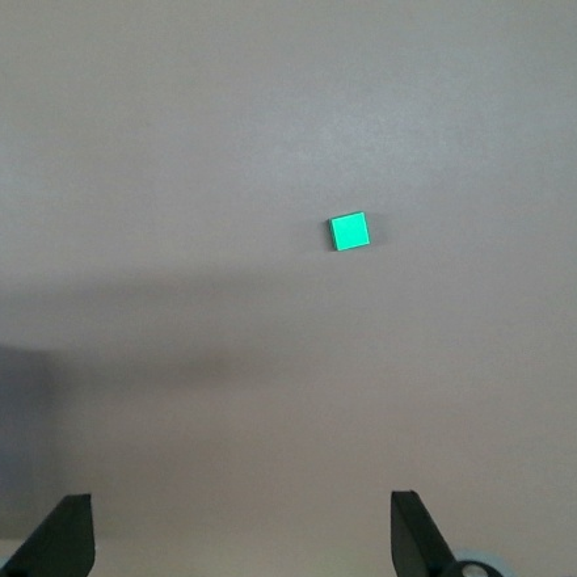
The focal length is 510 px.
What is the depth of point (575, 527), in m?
0.656
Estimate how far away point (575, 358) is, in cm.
60.4
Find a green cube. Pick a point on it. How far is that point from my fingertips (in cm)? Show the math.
Where the fingertips would meet: at (242, 501), depth: about 16.4 cm
Green cube: at (349, 230), depth: about 54.8 cm
Ahead = object depth - fingertip depth = 54.8 - 16.4 = 38.4 cm
Right of the fingertips: about 9.0 cm
Down from the fingertips: about -15.3 cm
Total distance = sqrt(ahead^2 + right^2 + down^2) = sqrt(38.4^2 + 9.0^2 + (-15.3)^2) = 42.3 cm
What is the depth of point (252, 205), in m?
0.574
